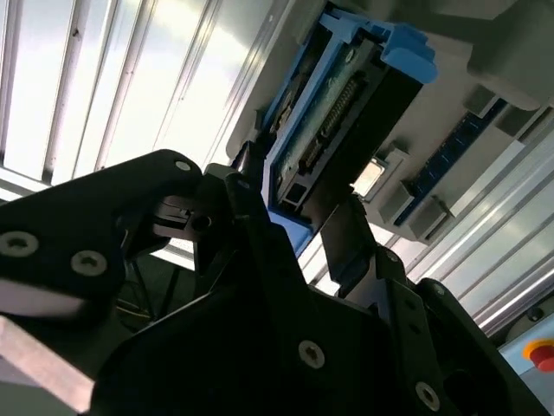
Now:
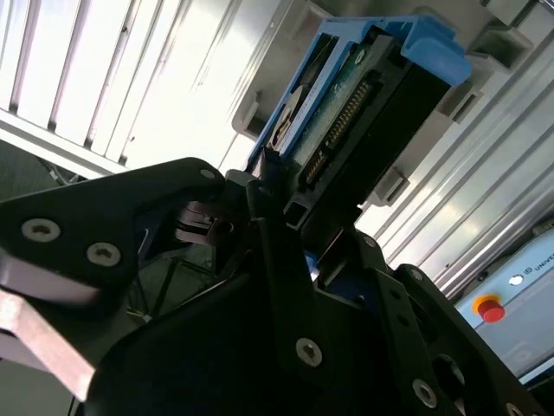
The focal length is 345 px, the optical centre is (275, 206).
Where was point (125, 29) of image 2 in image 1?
[75, 33]
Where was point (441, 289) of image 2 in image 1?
[479, 324]
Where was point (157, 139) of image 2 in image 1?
hidden
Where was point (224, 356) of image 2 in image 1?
on the gripper
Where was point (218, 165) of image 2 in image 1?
hidden
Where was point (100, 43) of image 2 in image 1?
[45, 52]
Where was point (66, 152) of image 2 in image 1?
[20, 188]
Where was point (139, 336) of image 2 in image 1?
on the gripper
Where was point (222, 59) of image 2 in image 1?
[207, 66]
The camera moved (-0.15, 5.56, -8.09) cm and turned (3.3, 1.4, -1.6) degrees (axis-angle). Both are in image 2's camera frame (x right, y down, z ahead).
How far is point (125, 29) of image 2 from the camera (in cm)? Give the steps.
In image 1: (75, 33)
Lens distortion: small
Without the rotation = (75, 33) rotated by (-3.3, -1.4, 1.6) degrees = (74, 49)
Disparity in x = 74 - 125 = -51 px
Pixels from centre = 74 - 275 = -201 px
Depth = (focal length * move right - pixels from centre * move ahead) / disparity = (345 * (-0.15) - (-201) * (-8.09)) / (-51) = (-51.75 - 1626.09) / (-51) = -1677.84 / (-51) = 32.9 cm
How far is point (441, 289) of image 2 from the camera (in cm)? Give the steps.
In image 1: (479, 324)
Lens distortion: small
Without the rotation = (479, 324) rotated by (-3.3, -1.4, 1.6) degrees = (468, 350)
Disparity in y = 350 - 289 = 61 px
Pixels from centre = 350 - 206 = 144 px
Depth = (focal length * move down - pixels from centre * move ahead) / disparity = (345 * 5.56 - 144 * (-8.09)) / 61 = (1918.2 - (-1164.96)) / 61 = 3083.16 / 61 = 50.5 cm
